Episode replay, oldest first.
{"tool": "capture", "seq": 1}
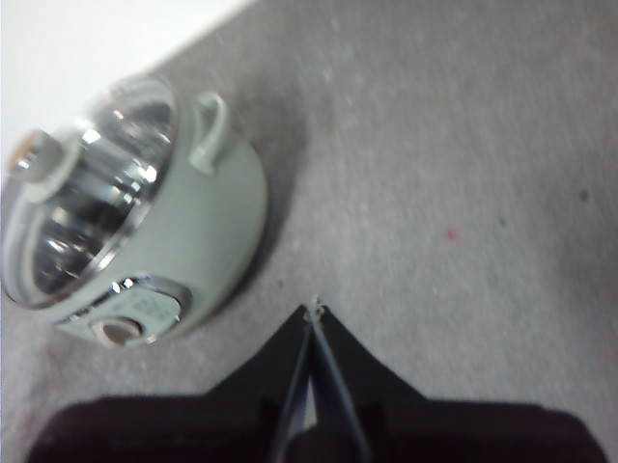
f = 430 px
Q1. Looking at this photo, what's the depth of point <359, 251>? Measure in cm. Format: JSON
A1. {"result_cm": 36.7}

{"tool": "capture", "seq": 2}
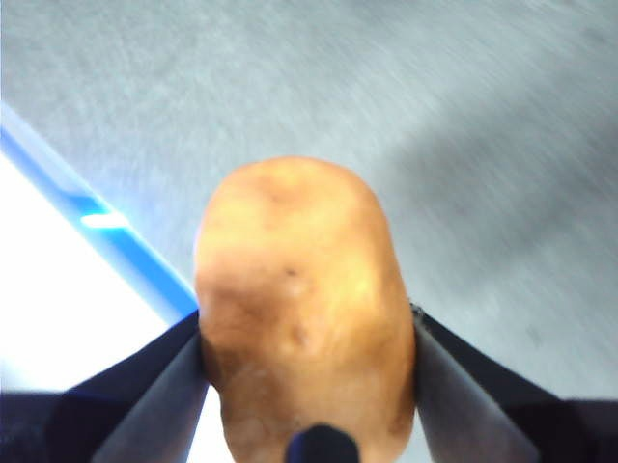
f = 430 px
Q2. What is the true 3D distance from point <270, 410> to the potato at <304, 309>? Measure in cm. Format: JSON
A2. {"result_cm": 2.3}

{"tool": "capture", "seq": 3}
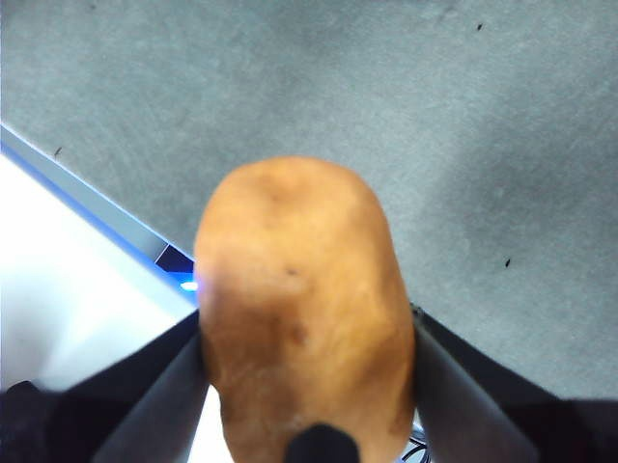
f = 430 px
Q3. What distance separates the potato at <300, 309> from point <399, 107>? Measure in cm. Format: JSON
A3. {"result_cm": 25.4}

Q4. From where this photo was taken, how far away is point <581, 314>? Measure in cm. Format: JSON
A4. {"result_cm": 29.3}

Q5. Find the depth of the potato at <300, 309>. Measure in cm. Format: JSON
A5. {"result_cm": 8.8}

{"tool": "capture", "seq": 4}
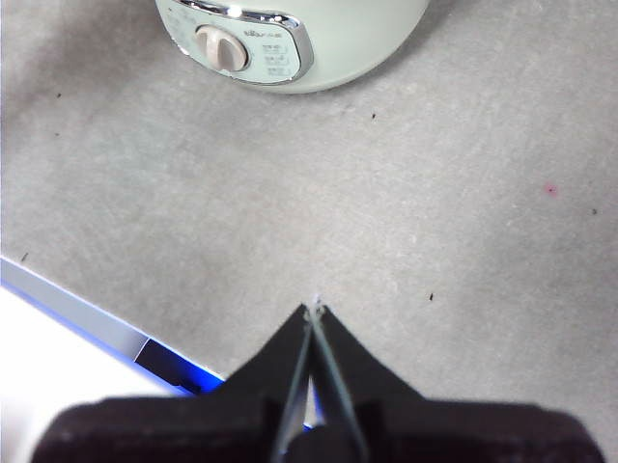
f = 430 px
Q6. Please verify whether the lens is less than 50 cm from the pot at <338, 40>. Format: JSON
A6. {"result": true}

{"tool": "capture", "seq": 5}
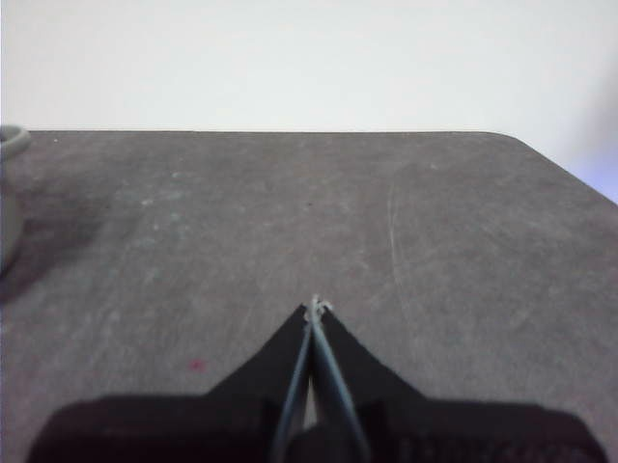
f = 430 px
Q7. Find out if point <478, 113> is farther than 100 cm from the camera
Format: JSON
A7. {"result": false}

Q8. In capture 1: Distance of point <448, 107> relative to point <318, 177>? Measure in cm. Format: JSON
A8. {"result_cm": 13.6}

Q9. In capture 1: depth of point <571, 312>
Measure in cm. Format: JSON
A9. {"result_cm": 26.3}

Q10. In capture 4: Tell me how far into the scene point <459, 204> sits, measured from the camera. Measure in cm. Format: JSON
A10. {"result_cm": 36.1}

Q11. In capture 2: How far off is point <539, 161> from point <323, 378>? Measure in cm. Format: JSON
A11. {"result_cm": 19.6}

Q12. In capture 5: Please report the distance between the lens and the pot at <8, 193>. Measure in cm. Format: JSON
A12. {"result_cm": 35.2}

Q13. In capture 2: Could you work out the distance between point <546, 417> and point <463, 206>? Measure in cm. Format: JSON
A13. {"result_cm": 18.3}

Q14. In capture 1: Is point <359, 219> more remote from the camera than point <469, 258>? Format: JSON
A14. {"result": true}

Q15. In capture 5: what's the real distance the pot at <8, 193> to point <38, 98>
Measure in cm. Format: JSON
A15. {"result_cm": 41.9}

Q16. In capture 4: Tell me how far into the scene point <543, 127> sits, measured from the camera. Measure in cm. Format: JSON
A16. {"result_cm": 37.0}

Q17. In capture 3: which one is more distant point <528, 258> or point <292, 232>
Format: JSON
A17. {"result": "point <528, 258>"}

